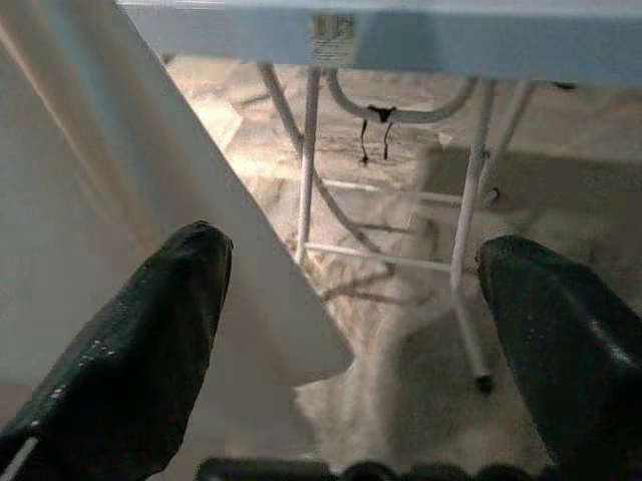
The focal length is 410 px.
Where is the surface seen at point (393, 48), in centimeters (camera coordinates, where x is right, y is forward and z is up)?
(5.5, 29.8, 13.8)

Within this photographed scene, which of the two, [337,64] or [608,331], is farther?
[337,64]

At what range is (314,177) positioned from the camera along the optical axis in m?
1.084

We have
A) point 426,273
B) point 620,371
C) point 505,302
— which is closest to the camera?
point 620,371

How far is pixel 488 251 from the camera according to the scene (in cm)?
10.0

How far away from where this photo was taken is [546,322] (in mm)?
73

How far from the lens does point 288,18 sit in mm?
304

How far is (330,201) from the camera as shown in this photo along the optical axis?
115.3 cm

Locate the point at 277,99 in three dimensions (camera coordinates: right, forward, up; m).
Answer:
(-0.076, 0.738, 0.249)

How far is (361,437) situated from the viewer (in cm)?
80.9

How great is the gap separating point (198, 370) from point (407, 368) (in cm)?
87.4

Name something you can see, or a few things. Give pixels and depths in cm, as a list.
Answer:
- small label [333,38]: 30.4 cm

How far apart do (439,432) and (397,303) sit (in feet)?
0.969

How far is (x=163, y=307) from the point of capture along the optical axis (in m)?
0.065

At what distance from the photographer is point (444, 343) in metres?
0.914

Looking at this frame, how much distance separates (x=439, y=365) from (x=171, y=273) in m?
0.905

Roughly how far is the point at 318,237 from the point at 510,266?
1.053 meters

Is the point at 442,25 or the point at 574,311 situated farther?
the point at 442,25
